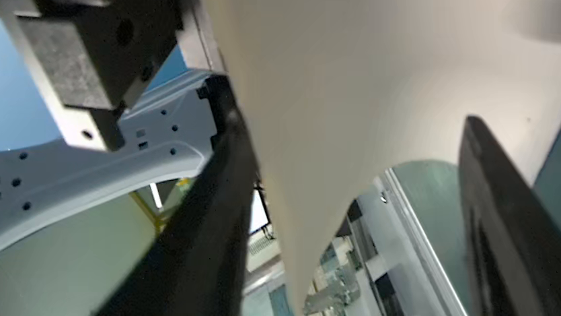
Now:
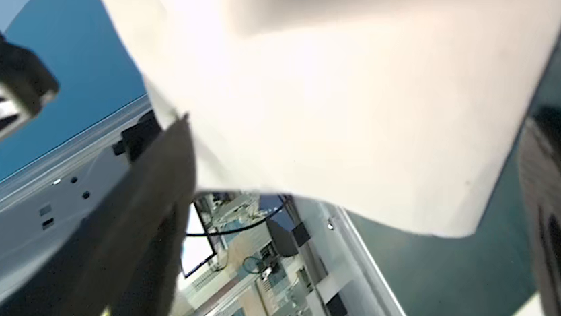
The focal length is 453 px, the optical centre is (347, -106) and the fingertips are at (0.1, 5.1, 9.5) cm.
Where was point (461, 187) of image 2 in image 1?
[521, 125]
